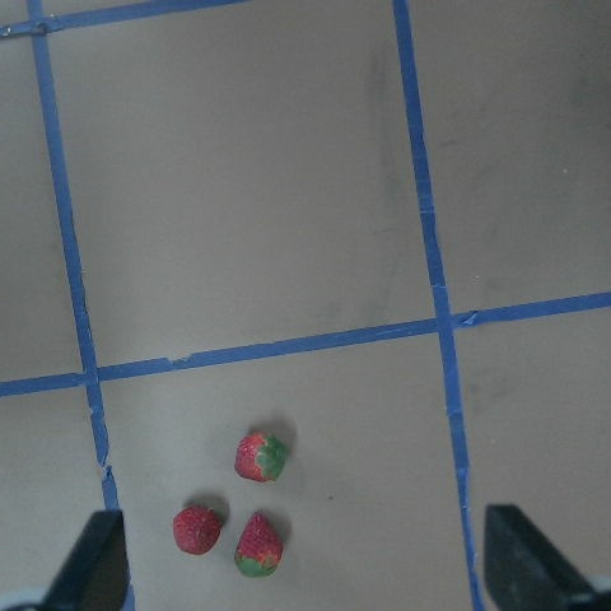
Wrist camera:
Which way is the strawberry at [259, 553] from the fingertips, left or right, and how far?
13 mm left
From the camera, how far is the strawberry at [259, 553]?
379 mm
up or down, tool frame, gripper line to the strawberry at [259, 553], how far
122 mm down
